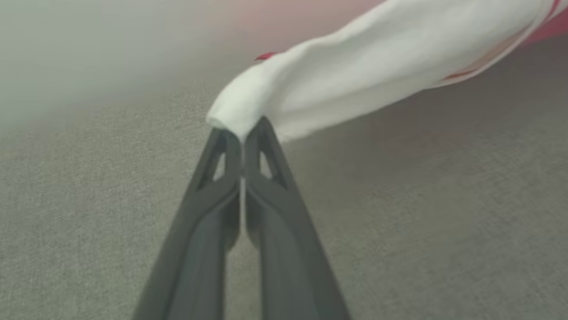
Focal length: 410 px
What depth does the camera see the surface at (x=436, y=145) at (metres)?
approx. 0.277 m
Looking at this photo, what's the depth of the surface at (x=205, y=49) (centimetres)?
approx. 46.9 cm
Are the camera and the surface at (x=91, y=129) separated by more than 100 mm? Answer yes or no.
yes
